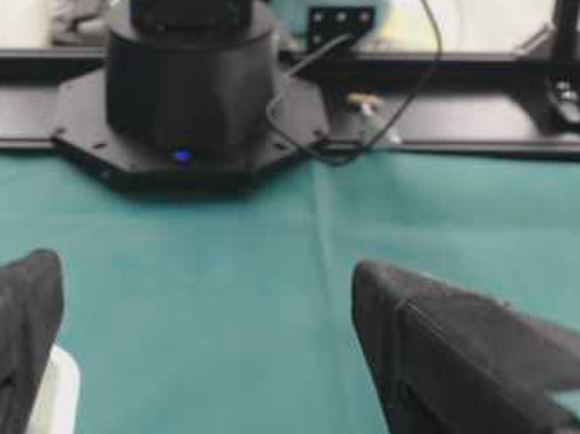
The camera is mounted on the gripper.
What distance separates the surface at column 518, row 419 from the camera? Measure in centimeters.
10.4
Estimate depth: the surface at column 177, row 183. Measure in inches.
32.0
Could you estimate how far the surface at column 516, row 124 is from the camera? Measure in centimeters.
93.5
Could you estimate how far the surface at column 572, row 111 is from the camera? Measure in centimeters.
95.8
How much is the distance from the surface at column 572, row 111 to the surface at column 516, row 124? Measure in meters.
0.056
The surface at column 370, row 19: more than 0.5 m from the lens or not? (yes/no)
yes
